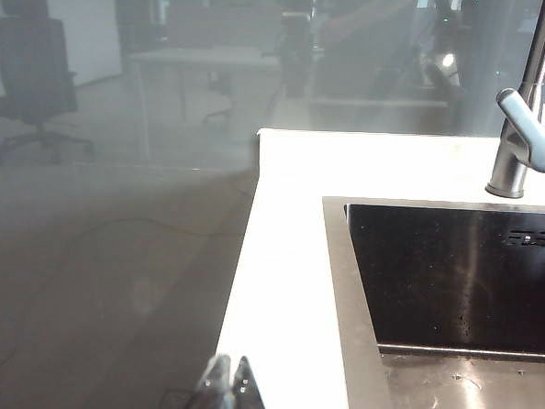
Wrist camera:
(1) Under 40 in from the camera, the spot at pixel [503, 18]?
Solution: yes
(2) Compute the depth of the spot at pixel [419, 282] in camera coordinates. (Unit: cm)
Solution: approx. 53.0 cm
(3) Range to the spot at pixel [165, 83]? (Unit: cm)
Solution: approx. 60.8 cm
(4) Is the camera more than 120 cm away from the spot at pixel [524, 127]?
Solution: no
